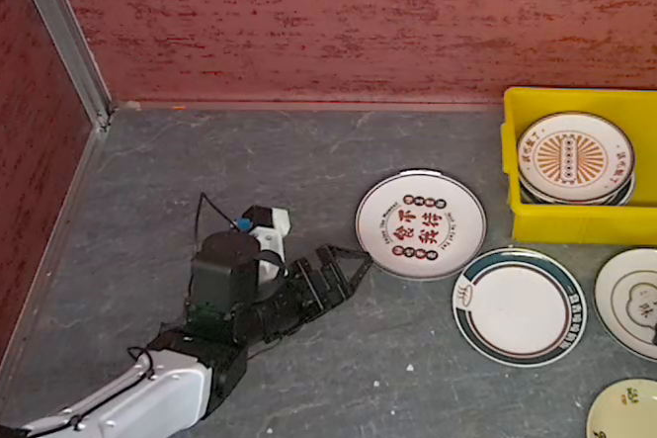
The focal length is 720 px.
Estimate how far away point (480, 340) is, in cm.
95.5
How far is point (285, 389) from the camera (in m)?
0.92
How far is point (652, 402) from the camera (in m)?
0.90
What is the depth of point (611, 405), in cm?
90.1
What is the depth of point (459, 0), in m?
1.10
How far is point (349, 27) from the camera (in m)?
1.15
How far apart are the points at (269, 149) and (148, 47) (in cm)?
26.0
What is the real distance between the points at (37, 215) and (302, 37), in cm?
49.2
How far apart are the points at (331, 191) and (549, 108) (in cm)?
37.8
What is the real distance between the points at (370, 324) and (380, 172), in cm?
26.8
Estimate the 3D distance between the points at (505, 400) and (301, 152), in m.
0.52
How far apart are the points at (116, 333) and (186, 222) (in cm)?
19.4
